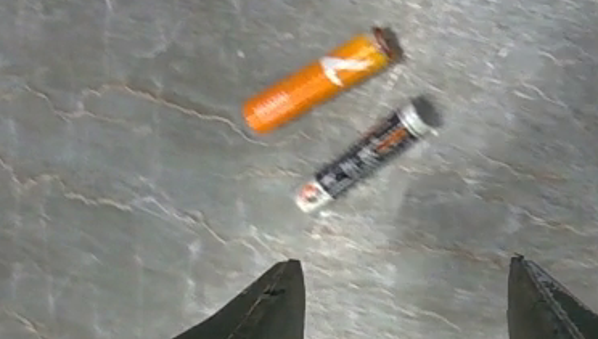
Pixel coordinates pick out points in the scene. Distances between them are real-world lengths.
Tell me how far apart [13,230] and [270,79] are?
0.104 meters

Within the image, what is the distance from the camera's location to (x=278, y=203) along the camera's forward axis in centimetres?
20.3

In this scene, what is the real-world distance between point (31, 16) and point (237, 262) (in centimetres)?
9.6

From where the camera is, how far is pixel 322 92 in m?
0.184

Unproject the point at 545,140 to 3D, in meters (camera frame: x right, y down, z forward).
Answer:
(0.063, -0.008, 0.171)

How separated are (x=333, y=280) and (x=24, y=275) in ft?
0.349

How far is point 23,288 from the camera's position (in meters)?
0.243

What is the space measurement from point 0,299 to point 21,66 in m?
0.079

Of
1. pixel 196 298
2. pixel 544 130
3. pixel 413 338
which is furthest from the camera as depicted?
pixel 196 298

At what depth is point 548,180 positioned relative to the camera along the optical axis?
172 millimetres

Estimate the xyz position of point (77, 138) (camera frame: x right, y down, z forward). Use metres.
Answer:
(-0.066, -0.009, 0.224)

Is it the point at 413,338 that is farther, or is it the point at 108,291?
the point at 108,291

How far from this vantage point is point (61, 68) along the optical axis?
0.729 feet

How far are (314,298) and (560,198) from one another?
76 mm

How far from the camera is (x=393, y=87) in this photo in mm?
184

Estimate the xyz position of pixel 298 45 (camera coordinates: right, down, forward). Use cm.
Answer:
(0.1, -3.3, 19.2)

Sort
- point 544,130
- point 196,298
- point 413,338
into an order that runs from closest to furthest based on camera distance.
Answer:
point 544,130, point 413,338, point 196,298

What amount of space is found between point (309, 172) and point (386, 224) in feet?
0.086

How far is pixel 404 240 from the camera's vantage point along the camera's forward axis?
190mm

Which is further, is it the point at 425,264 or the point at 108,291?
the point at 108,291

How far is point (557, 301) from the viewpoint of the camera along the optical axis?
0.112 m

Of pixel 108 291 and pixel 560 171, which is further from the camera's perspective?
pixel 108 291

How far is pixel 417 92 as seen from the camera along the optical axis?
0.182 metres
